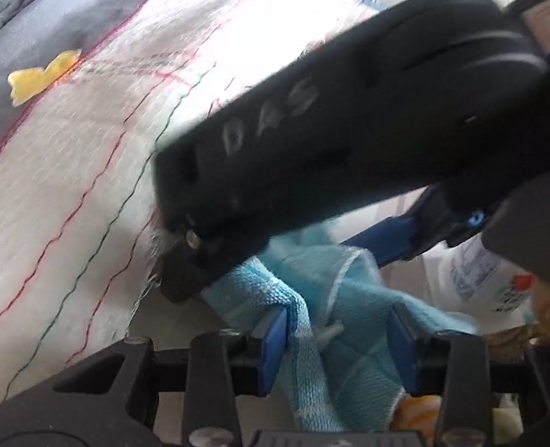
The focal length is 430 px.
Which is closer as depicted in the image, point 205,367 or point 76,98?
point 205,367

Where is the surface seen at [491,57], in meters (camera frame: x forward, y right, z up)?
(0.065, 0.038, 0.030)

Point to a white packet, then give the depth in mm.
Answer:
[471,280], 191 mm

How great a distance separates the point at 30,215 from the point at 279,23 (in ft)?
0.695

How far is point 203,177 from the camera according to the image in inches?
3.59

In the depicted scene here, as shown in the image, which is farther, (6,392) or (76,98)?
(76,98)

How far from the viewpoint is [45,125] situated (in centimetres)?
16.7

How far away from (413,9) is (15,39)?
262mm

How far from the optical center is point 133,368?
8.4 cm

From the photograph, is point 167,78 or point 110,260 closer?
point 110,260

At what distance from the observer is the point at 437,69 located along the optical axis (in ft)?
0.226

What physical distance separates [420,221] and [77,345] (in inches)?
5.28

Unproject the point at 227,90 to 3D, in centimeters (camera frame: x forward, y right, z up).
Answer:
(21.0, -2.5, 6.7)

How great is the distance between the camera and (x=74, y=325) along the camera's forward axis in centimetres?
12.6

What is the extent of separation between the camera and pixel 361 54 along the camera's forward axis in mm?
74

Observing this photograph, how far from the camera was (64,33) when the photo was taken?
25.6cm

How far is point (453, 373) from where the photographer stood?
0.078 m

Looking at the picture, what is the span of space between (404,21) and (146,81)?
150 millimetres
